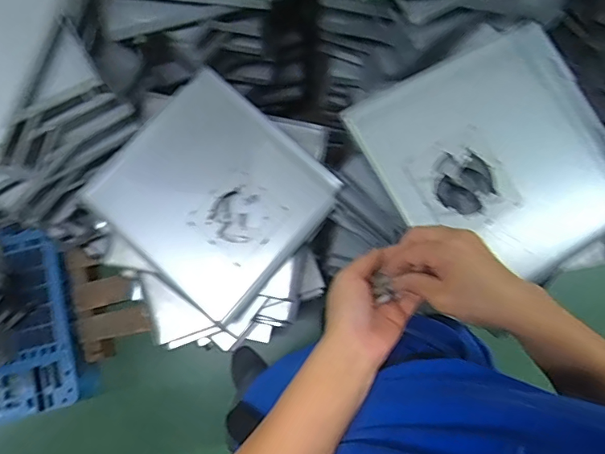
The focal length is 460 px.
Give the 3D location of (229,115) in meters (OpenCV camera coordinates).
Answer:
(-0.128, -0.196, 0.809)

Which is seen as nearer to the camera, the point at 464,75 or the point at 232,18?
the point at 464,75

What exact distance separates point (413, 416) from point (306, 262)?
491mm

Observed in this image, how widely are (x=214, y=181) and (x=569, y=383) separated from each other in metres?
0.60

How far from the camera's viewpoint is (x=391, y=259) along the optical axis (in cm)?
48.4

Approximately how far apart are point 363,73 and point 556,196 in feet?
1.45

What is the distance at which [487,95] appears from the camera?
0.65 meters

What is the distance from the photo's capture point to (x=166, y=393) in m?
1.33

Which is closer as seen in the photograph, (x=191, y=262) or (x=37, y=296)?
(x=191, y=262)

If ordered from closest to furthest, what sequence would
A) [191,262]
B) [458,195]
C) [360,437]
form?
[360,437] < [458,195] < [191,262]

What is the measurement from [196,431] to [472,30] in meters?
1.21

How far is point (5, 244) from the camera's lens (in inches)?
48.60

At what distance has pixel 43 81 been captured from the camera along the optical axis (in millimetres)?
661

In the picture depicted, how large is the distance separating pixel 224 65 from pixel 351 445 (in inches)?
31.53

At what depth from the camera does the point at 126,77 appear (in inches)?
31.38

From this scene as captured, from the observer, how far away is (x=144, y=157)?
81.2 cm

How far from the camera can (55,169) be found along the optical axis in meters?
0.74

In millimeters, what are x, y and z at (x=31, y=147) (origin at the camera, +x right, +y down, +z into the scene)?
(-410, -120, 697)

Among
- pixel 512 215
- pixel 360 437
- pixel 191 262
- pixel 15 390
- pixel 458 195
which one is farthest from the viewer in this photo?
pixel 15 390

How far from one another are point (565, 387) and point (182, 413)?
1133mm

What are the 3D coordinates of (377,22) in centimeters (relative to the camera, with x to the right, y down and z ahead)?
(12.1, -33.0, 74.3)

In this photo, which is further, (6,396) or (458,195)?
(6,396)

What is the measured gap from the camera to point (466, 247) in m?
0.42
